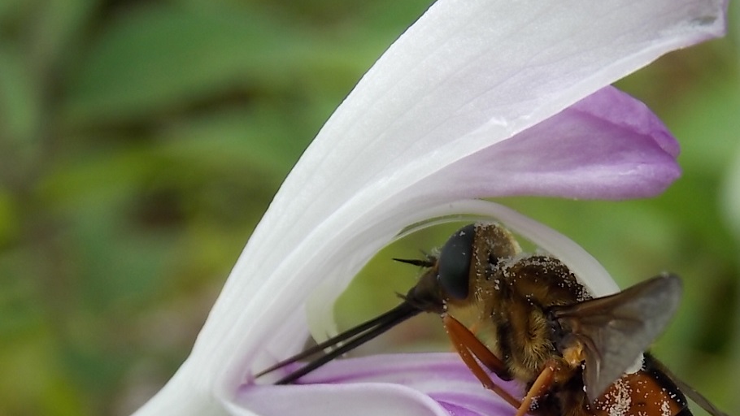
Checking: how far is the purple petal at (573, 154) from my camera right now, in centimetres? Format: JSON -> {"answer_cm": 9.3}
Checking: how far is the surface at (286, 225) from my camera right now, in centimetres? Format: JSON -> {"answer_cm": 9.2}
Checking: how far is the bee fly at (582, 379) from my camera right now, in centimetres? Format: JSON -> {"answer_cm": 9.1}
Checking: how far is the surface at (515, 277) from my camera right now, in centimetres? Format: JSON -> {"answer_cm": 9.3}
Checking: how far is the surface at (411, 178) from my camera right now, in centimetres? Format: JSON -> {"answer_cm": 9.0}
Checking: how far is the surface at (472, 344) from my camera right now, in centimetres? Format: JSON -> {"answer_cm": 9.4}
